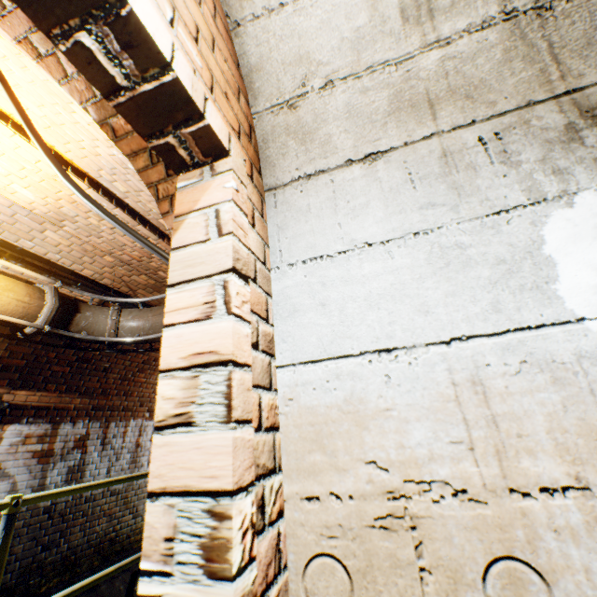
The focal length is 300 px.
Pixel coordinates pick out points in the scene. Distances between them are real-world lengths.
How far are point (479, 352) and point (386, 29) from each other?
1.13 meters

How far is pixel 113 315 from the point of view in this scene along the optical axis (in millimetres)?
3543

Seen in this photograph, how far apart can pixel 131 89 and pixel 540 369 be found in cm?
110

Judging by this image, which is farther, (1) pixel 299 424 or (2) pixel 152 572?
(1) pixel 299 424

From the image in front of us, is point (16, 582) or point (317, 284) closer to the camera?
point (317, 284)

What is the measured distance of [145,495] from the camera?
19.2ft

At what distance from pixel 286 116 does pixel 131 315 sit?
10.9 feet

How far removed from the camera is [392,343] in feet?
2.65

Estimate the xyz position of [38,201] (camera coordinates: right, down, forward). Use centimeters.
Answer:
(-261, -98, 300)

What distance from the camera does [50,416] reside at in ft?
14.8

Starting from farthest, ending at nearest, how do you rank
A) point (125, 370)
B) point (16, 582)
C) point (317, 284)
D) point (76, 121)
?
point (125, 370) → point (16, 582) → point (76, 121) → point (317, 284)

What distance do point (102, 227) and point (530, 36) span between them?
389 centimetres

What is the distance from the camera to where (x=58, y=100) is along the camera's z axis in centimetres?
207

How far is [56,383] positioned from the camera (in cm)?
459

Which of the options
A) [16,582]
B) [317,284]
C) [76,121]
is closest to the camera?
[317,284]

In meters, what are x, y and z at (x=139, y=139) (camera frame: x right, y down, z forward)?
(-0.77, -0.77, 1.45)

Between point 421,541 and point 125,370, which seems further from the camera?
point 125,370

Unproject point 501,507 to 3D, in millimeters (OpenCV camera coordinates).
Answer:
(422, 436, 622)

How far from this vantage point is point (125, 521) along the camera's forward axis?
536 cm

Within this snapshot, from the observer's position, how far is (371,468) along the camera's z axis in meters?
0.72

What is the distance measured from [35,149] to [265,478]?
323 centimetres

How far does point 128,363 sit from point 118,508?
8.27 feet

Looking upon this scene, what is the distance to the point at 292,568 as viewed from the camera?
2.30 feet
